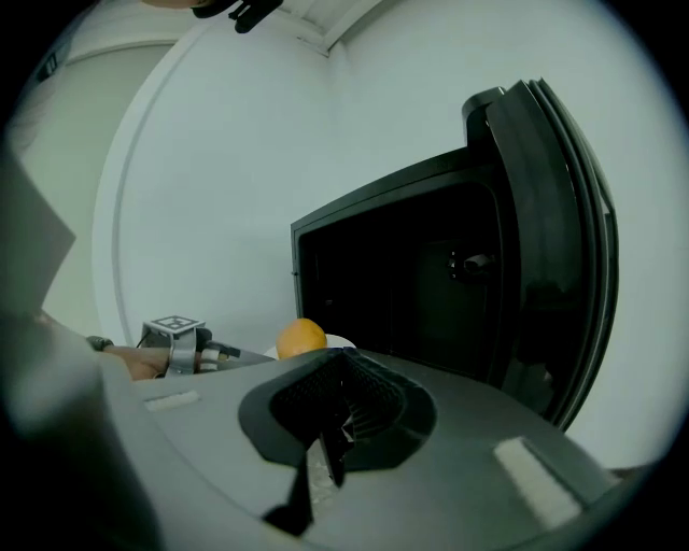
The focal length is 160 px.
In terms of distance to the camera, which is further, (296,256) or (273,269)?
(273,269)

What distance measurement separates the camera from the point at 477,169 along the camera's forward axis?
9.0 cm

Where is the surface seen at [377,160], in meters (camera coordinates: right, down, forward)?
(0.133, -0.468, 0.597)

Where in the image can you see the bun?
(301, 337)

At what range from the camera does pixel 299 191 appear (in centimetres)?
60.7

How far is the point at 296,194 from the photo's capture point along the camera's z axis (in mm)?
599

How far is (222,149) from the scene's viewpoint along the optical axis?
40.6 cm

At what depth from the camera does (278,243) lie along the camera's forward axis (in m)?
0.56

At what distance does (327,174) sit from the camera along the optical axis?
26.99 inches

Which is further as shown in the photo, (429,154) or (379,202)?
(429,154)

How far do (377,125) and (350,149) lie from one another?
170mm

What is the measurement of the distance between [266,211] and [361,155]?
48.9 centimetres

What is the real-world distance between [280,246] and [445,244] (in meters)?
0.53

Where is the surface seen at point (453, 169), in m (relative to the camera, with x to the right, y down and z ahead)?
(0.087, -0.083, 0.103)

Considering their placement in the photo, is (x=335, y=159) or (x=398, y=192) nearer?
(x=398, y=192)

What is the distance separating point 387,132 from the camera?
1.780ft

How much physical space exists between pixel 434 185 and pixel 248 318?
24.03 inches

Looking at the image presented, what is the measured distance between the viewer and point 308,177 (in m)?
0.63
